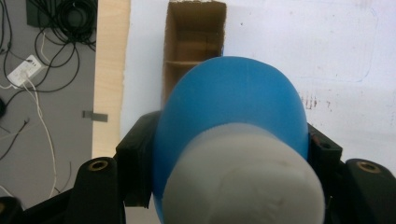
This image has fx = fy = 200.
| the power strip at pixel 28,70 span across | 10.4 centimeters. |
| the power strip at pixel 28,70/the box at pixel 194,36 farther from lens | The power strip. |
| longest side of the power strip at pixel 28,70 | 21.7 centimeters. |
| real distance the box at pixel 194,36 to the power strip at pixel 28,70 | 120.5 centimeters. |
